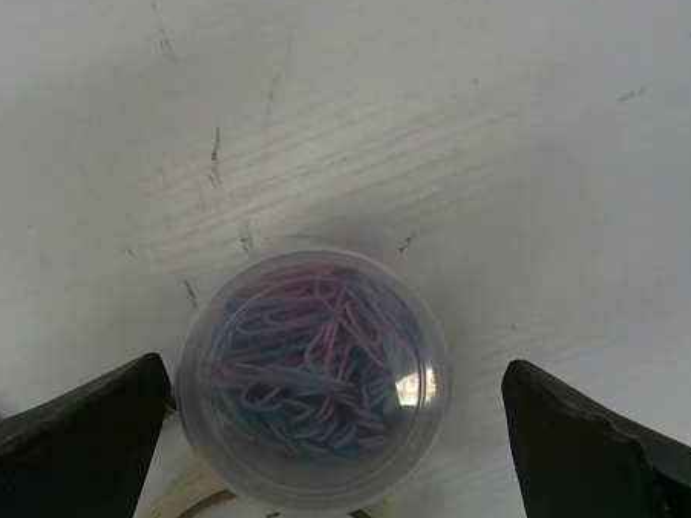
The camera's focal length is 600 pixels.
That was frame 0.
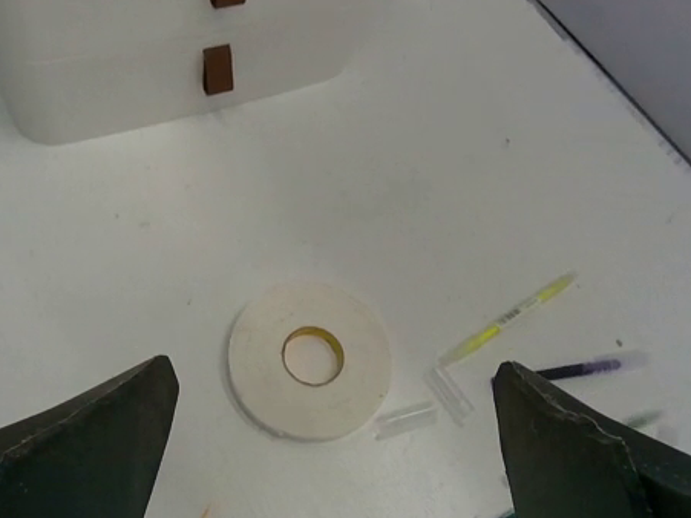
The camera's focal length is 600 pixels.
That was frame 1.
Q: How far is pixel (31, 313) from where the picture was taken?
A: Pixel (31, 313) sits about 37.1 centimetres away.
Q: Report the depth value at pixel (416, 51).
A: Looks like 59.0 centimetres.
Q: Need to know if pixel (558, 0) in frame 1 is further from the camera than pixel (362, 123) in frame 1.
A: yes
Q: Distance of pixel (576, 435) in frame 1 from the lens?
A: Depth: 9.3 centimetres.
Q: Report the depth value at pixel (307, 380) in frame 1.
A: It's roughly 39.3 centimetres from the lens.
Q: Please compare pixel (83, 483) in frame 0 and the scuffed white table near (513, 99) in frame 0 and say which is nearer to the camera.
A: That would be pixel (83, 483) in frame 0.
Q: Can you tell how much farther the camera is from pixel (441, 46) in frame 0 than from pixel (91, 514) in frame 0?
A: Pixel (441, 46) in frame 0 sits 6.9 centimetres further back.
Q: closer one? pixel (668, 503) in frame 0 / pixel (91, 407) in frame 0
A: Pixel (668, 503) in frame 0, by the look of it.
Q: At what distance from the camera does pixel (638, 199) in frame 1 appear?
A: The depth is 56.9 centimetres.
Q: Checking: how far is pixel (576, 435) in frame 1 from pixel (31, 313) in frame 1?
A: I get 36.1 centimetres.
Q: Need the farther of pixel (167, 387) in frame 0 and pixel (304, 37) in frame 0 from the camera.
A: Pixel (304, 37) in frame 0 is the more distant one.
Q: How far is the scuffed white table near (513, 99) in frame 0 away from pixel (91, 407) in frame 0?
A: The distance is about 13.7 centimetres.
